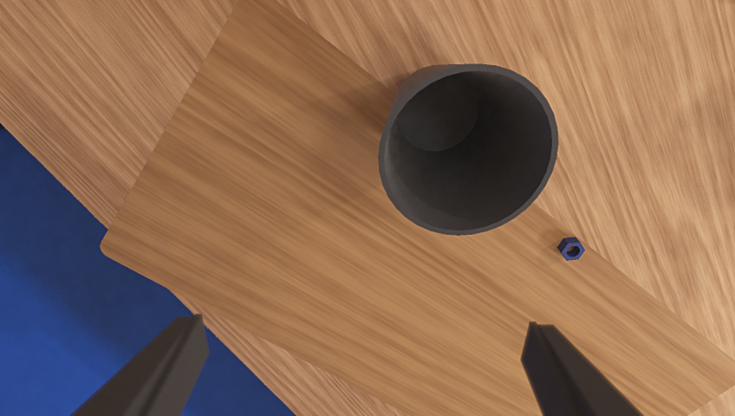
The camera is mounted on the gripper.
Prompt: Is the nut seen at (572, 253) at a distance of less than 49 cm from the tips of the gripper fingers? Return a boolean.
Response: true

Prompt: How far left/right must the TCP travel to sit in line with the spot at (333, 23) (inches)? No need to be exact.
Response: Looks like 1 in left.

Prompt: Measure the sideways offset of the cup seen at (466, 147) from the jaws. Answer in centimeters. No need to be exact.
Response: Roughly 6 cm right for the cup seen at (466, 147).

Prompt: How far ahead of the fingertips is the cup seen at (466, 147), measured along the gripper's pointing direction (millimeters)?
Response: Still 202 mm.

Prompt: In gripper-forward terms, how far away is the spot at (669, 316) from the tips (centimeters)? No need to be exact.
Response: 22 cm.

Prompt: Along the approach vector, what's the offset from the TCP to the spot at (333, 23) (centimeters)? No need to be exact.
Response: It's 22 cm.

